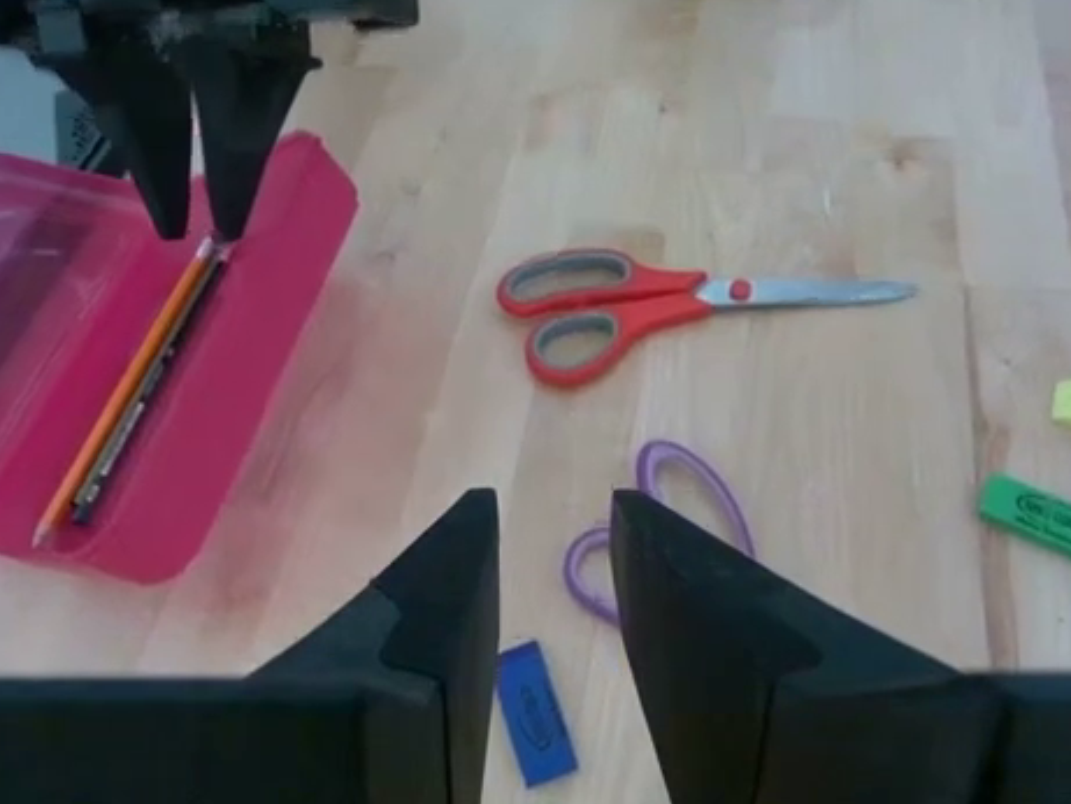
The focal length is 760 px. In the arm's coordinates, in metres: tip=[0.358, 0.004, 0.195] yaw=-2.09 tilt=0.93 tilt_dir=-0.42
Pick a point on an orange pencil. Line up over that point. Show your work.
Orange pencil: pixel (182, 293)
Spot straight below the gripper: (591, 741)
Offset right in the image ≈ -0.202 m
Offset up in the image ≈ 0.224 m
Image right, in the arm's axes = (cos(yaw), sin(yaw)) = (cos(-2.09), sin(-2.09)) = (-0.496, -0.868)
Image up, in the arm's axes = (-sin(yaw), cos(yaw)) = (0.868, -0.496)
Move = offset right × image right + offset up × image up = -0.202 × (-0.496, -0.868) + 0.224 × (0.868, -0.496) = (0.295, 0.064) m
Goal = tip + move = (0.358, 0.004) + (0.295, 0.064) = (0.653, 0.068) m
Distance to move = √(0.295² + 0.064²) = 0.302 m
Lined up to begin with (within 0.02 m)? 0.302 ≥ 0.02, so no
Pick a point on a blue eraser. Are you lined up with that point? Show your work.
Blue eraser: pixel (526, 693)
Spot straight below the gripper: (591, 741)
Offset right in the image ≈ -0.023 m
Offset up in the image ≈ 0.017 m
Image right, in the arm's axes = (cos(yaw), sin(yaw)) = (cos(-2.09), sin(-2.09)) = (-0.496, -0.868)
Image up, in the arm's axes = (-sin(yaw), cos(yaw)) = (0.868, -0.496)
Move = offset right × image right + offset up × image up = -0.023 × (-0.496, -0.868) + 0.017 × (0.868, -0.496) = (0.026, 0.012) m
Goal = tip + move = (0.358, 0.004) + (0.026, 0.012) = (0.384, 0.016) m
Distance to move = √(0.026² + 0.012²) = 0.029 m
Lined up (within 0.02 m)? 0.029 ≥ 0.02, so no
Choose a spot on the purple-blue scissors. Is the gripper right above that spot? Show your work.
Purple-blue scissors: pixel (660, 449)
Spot straight below the gripper: (591, 741)
Offset right in the image ≈ 0.039 m
Offset up in the image ≈ 0.115 m
Image right, in the arm's axes = (cos(yaw), sin(yaw)) = (cos(-2.09), sin(-2.09)) = (-0.496, -0.868)
Image up, in the arm's axes = (-sin(yaw), cos(yaw)) = (0.868, -0.496)
Move = offset right × image right + offset up × image up = 0.039 × (-0.496, -0.868) + 0.115 × (0.868, -0.496) = (0.080, -0.091) m
Goal = tip + move = (0.358, 0.004) + (0.080, -0.091) = (0.438, -0.087) m
Distance to move = √(0.080² + (-0.091)²) = 0.121 m
Lined up (within 0.02 m)? 0.121 ≥ 0.02, so no
